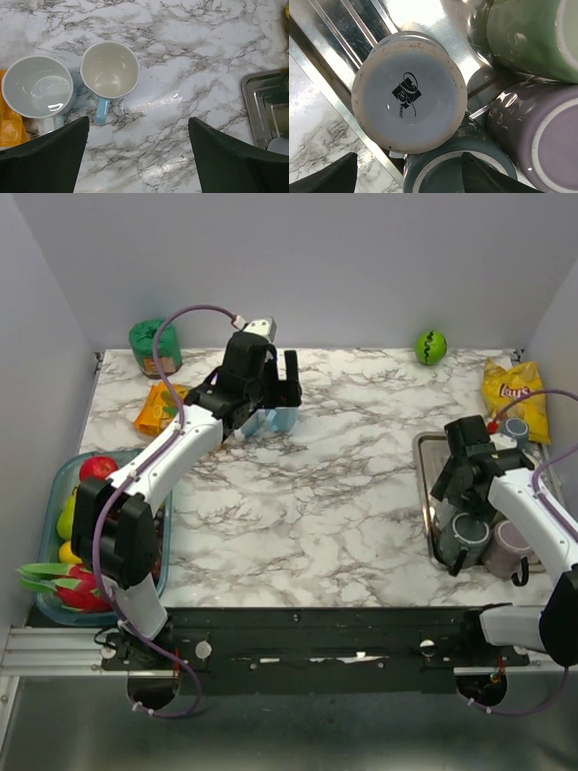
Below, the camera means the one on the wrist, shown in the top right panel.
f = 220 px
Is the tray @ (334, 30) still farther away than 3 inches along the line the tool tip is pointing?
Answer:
Yes
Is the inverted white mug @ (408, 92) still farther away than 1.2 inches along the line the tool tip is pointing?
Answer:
No
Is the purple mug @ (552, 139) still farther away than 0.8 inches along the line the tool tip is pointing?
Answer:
No
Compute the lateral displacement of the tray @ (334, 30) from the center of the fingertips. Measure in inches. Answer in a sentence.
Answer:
The horizontal offset in the image from the tool tip to the tray @ (334, 30) is 2.7 inches left.
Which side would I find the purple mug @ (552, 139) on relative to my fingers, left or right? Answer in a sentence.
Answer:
To line up with the purple mug @ (552, 139), the gripper must shift right.
